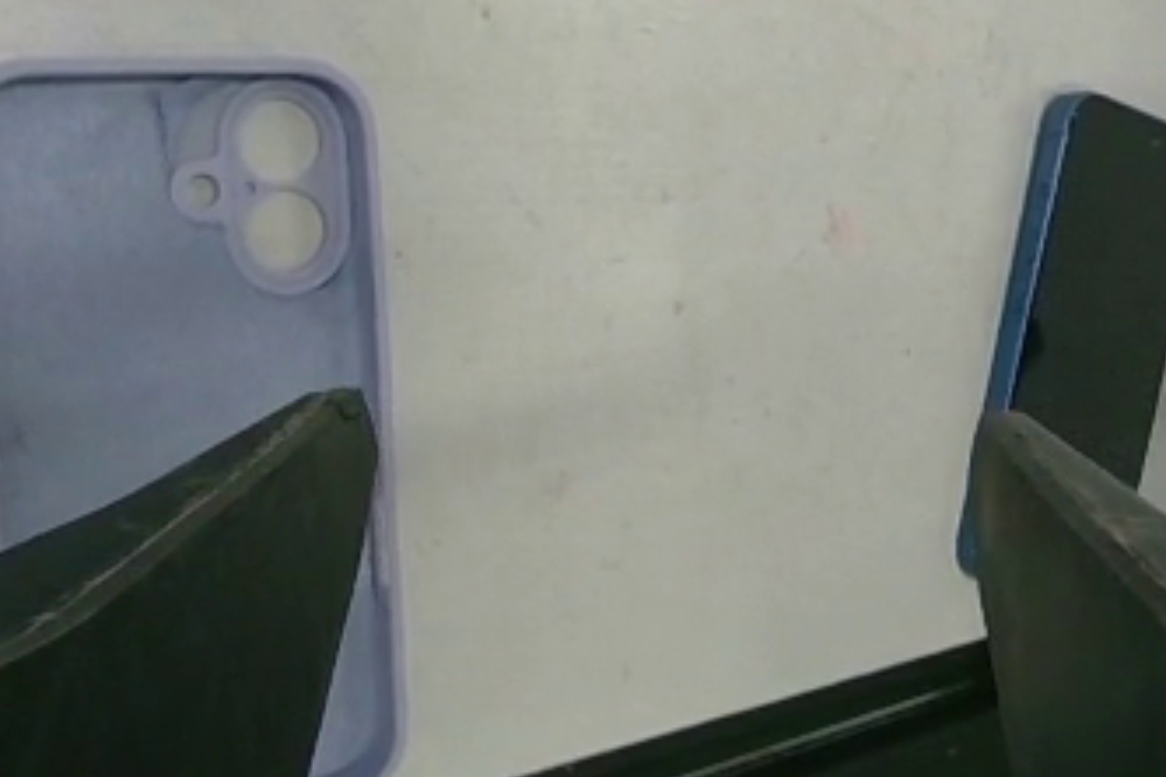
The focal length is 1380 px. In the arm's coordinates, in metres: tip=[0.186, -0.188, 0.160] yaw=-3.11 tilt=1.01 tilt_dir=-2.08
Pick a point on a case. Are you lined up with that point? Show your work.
Case: at (159, 351)
Where the gripper would land, going straight down: (216, 322)
Error right in the picture ≈ -0.010 m
Error up in the picture ≈ -0.006 m
Picture right, in the arm's axes = (cos(yaw), sin(yaw)) = (cos(-3.11), sin(-3.11)) = (-1.000, -0.032)
Picture up, in the arm's axes = (-sin(yaw), cos(yaw)) = (0.032, -1.000)
Move = error right · picture right + error up · picture up = -0.010 · (-1.000, -0.032) + (-0.006) · (0.032, -1.000) = (0.010, 0.006) m
New position = tip + move = (0.186, -0.188) + (0.010, 0.006) = (0.196, -0.182) m
Distance to move = √(0.010² + 0.006²) = 0.012 m
Lined up (within 0.02 m)? 0.012 < 0.02, so yes
